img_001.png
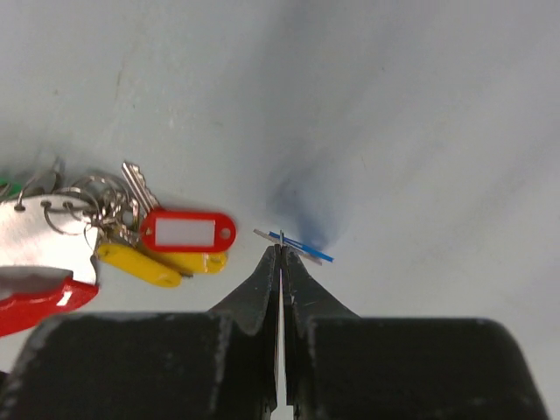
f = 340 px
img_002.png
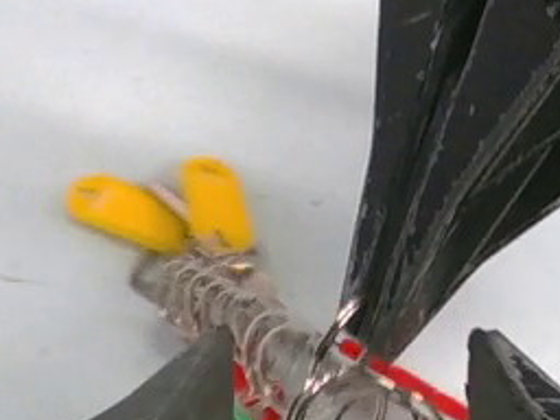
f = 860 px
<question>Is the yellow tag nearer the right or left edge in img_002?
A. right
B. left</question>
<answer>B</answer>
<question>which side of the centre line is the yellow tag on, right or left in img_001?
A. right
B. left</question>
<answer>B</answer>
